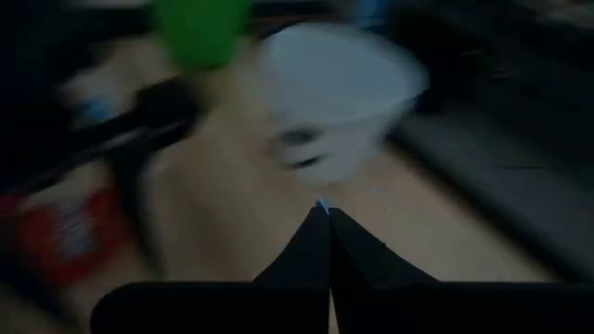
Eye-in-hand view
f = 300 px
<question>How far from the camera would you say the spot at pixel x=16, y=237 is?</question>
<answer>0.215 meters.</answer>
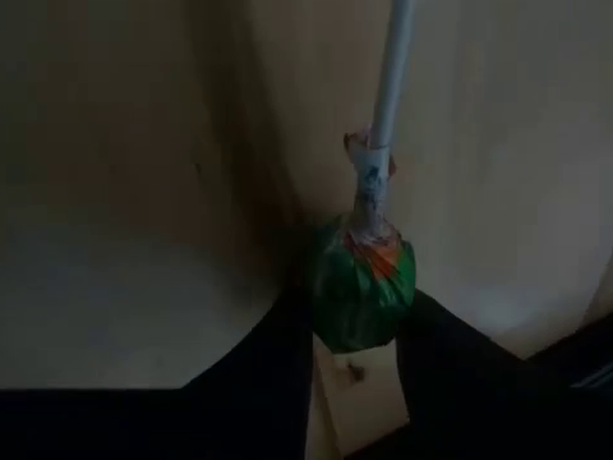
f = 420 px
<question>How far from the camera would you say the spot at pixel x=321, y=297 is?</question>
<answer>0.094 meters.</answer>
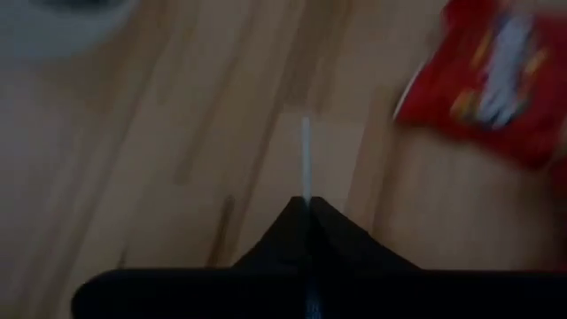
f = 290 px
<question>How far from the camera would you say the thin pale strip near x=305, y=159 is?</question>
<answer>0.136 meters.</answer>
